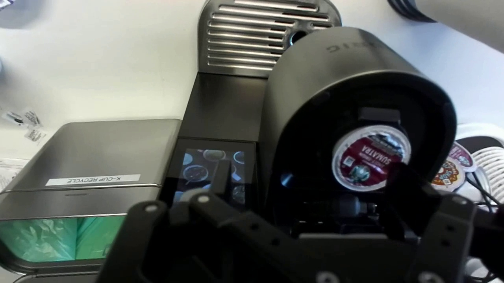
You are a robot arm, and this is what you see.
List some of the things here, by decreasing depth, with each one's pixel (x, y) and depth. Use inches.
green plastic bag: [95, 241], 16.9 in
green plastic bag: [53, 239], 16.1 in
maroon coffee pod: [457, 152], 13.8 in
maroon coffee pod: [362, 158], 7.2 in
black coffee machine: [311, 115], 6.8 in

